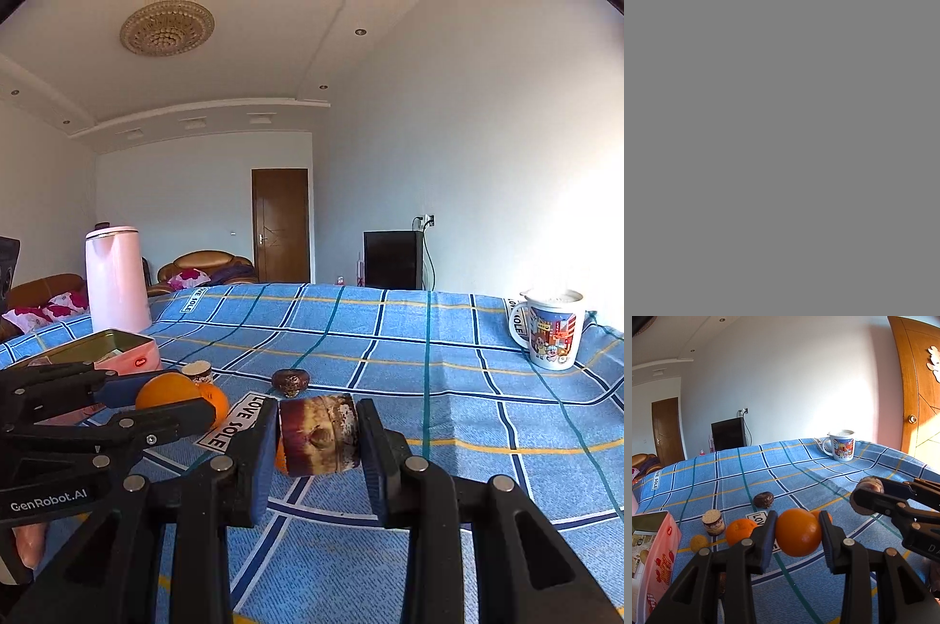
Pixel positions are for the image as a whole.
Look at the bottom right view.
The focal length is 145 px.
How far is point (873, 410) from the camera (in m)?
0.96
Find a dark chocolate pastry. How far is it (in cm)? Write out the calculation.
Position in the image: (764, 499)
Opposite edges: (752, 500), (773, 500)
Span in pixels = 773 - 752 = 21 px
Real span ≈ 3.7 cm
Depth = focal length · real span / span in pixels = 145 · 3.7 / 21 = 25.5 cm
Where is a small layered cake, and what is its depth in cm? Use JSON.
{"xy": [713, 522], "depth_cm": 17.6}
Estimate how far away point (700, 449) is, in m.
2.67
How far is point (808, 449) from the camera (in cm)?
52.4
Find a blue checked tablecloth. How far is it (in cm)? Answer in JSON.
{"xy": [801, 477], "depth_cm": 36.9}
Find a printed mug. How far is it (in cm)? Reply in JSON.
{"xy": [841, 445], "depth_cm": 46.1}
